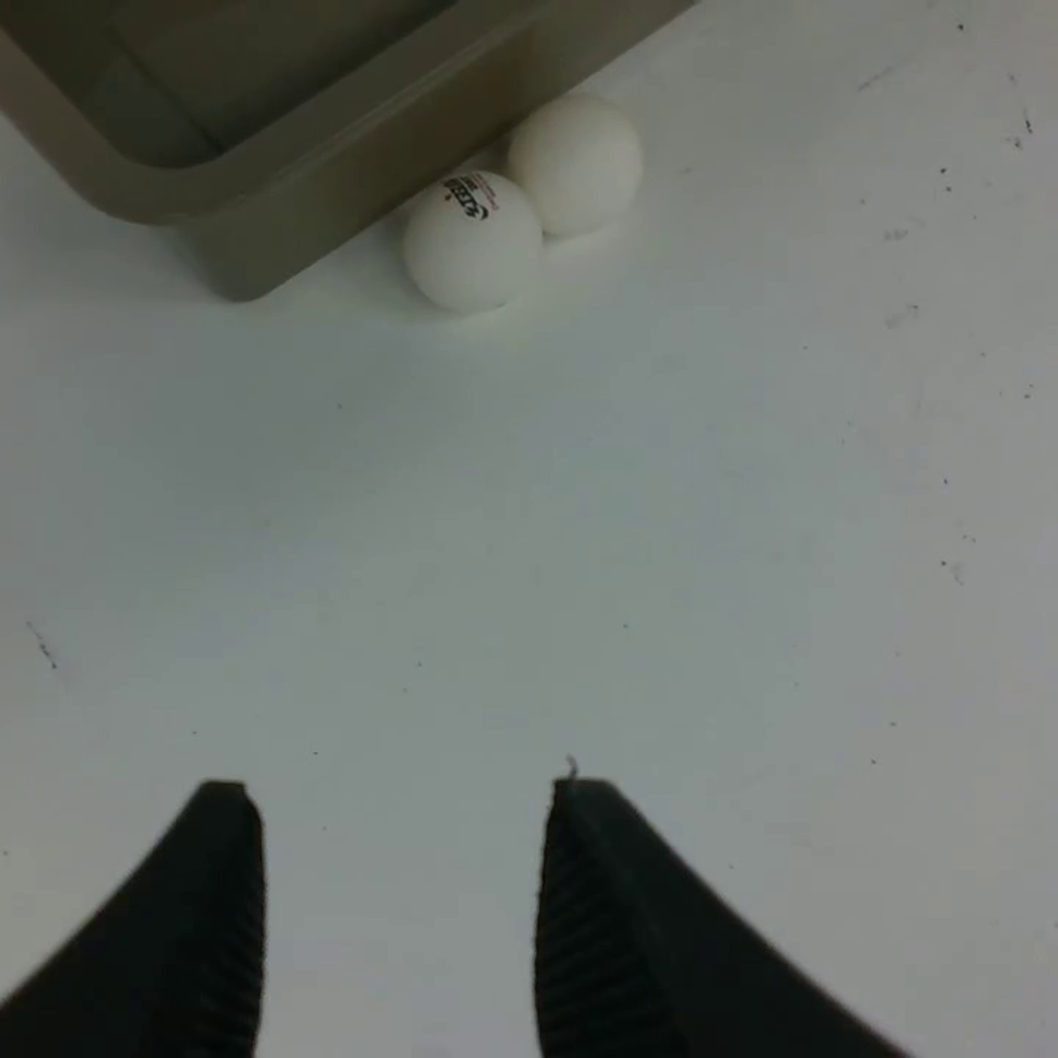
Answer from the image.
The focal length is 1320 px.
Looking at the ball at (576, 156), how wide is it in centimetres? Approx. 3.7 centimetres.
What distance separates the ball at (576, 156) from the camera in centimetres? Approx. 38.3 centimetres.
